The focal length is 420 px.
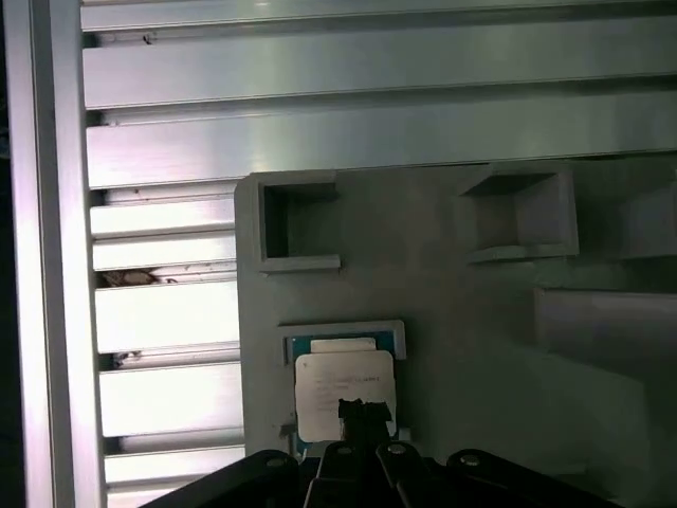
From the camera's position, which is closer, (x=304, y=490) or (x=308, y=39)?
(x=304, y=490)

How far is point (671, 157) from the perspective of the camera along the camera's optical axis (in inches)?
8.47

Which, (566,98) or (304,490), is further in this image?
(566,98)

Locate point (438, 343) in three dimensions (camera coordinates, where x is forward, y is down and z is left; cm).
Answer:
(19.9, 4.0, -4.8)

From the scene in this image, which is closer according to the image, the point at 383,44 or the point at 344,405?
the point at 344,405

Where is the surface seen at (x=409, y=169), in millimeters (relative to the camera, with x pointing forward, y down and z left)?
(202, -43, -34)

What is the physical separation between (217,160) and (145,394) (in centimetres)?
11.8

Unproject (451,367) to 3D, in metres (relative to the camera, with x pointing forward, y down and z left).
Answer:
(0.198, 0.052, -0.054)

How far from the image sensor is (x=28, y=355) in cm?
19.8

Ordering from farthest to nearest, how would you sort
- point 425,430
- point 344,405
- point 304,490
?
point 425,430 > point 344,405 > point 304,490

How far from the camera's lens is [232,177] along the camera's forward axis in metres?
0.205

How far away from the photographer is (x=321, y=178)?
0.536 feet

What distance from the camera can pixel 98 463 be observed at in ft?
0.651

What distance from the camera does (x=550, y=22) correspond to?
0.213 meters

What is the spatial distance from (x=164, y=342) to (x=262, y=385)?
0.053 metres

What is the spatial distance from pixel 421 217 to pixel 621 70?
5.18 inches

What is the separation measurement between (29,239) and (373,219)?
16.7cm

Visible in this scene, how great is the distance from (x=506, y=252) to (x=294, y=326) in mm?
94

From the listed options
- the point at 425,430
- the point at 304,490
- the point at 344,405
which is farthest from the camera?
the point at 425,430

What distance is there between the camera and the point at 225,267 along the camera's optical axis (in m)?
0.205

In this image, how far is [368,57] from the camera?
8.24 inches

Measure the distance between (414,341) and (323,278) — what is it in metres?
0.052

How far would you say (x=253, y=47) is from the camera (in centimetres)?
20.8
